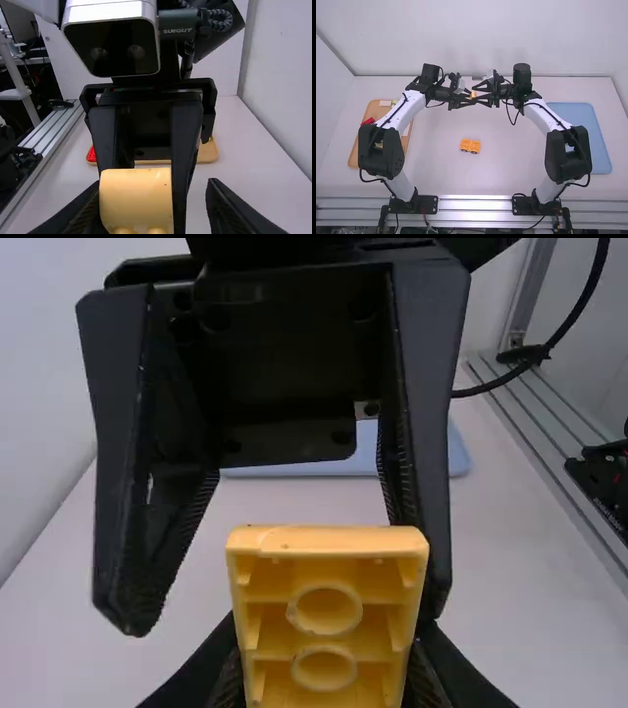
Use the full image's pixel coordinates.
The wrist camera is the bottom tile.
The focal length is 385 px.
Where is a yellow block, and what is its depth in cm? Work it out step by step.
Location: (326, 614)
Edges: (235, 616), (417, 616)
Size in the image = 417 − 235 = 182 px
Physical size ≈ 3.2 cm
Distance = focal length × physical size / size in the image = 385 × 3.2 / 182 = 6.8 cm
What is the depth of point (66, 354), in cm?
53.9
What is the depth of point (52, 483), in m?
0.510
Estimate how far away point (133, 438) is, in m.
0.078
